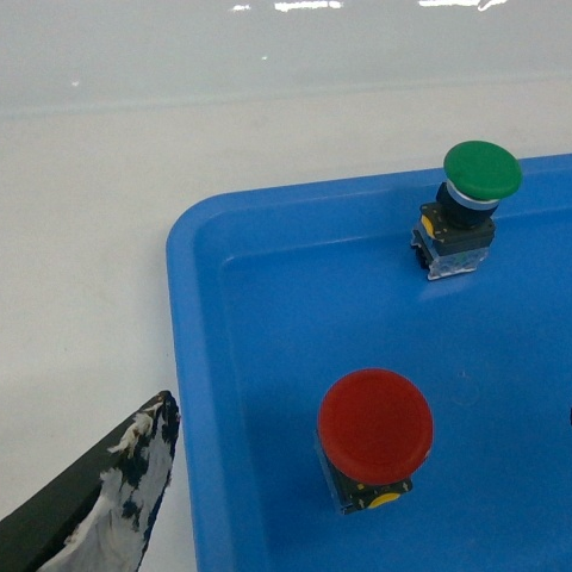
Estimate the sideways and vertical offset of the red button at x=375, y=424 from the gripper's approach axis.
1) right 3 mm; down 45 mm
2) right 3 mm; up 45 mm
1
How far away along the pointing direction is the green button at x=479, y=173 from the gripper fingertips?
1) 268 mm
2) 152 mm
2
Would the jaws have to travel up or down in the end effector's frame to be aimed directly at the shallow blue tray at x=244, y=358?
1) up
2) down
2
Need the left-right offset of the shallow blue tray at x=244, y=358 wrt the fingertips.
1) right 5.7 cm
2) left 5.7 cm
2
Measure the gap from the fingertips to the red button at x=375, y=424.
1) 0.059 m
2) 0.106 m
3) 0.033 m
1
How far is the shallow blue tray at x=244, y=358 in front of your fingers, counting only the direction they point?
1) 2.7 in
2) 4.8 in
2
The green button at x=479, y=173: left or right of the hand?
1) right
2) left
1
